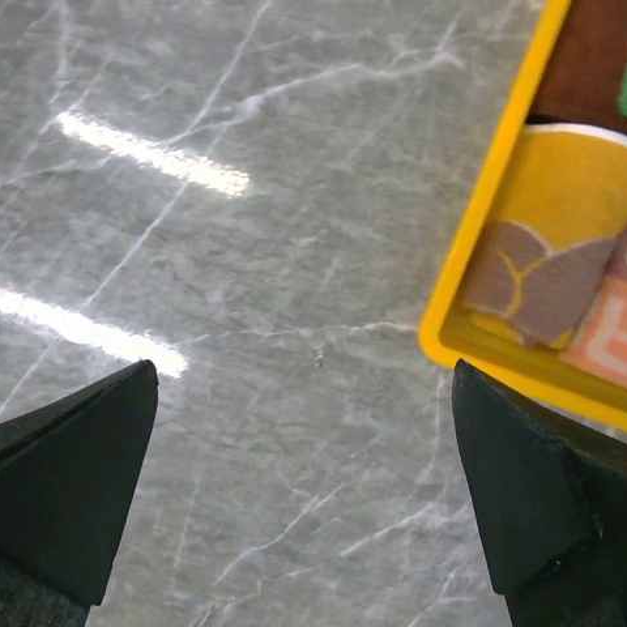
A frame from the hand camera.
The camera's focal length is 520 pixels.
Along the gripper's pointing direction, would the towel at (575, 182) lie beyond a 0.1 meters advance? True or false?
True.
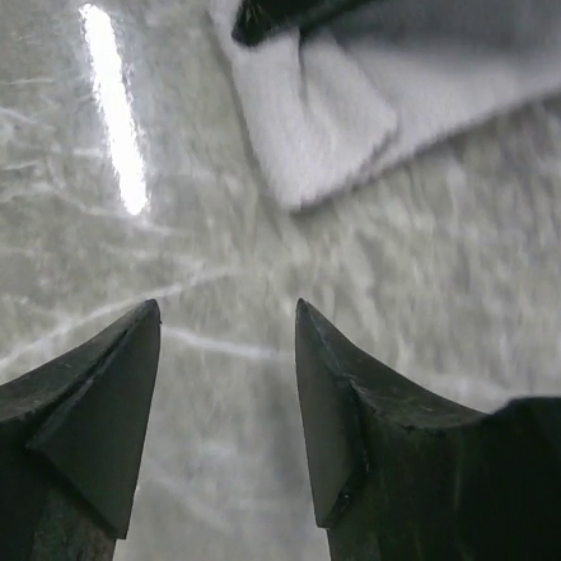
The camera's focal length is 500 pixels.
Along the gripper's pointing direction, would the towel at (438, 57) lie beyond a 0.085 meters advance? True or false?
True.
